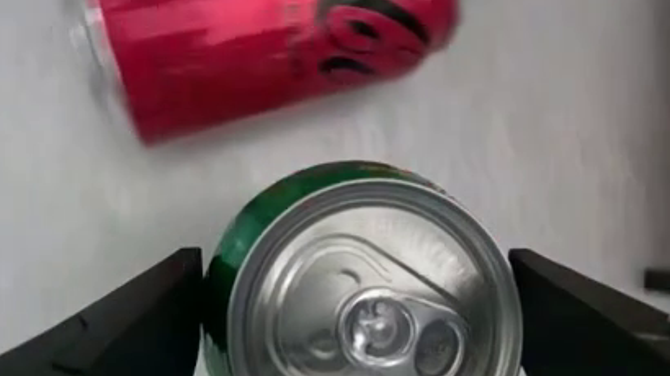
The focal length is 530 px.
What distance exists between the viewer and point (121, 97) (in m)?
0.155

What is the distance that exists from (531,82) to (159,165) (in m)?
0.170

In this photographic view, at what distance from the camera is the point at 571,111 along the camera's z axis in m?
0.253

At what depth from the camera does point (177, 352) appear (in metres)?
0.083

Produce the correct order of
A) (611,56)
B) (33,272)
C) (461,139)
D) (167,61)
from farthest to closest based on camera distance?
(611,56), (461,139), (33,272), (167,61)

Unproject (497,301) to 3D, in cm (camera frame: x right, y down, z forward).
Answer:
(3.0, 2.1, 9.9)

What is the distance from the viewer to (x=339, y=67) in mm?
177

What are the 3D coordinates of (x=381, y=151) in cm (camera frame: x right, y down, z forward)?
(2.0, -1.6, 23.0)

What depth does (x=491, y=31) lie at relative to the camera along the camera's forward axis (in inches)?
9.69

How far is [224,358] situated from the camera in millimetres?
90

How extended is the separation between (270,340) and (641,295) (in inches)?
8.93

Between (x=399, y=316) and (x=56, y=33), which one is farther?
(x=56, y=33)

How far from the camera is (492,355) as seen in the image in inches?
3.88

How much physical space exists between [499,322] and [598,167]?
0.185 meters

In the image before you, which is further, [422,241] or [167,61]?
[167,61]

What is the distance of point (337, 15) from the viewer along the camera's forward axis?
0.542 feet

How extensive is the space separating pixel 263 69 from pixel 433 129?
9.7 centimetres

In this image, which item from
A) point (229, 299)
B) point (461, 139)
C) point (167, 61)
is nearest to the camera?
point (229, 299)

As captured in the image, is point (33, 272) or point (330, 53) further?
point (33, 272)

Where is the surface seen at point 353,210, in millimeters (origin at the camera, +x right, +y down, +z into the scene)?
(3, 4, 97)

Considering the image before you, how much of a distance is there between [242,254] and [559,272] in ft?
0.180

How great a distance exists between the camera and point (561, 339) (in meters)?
0.088
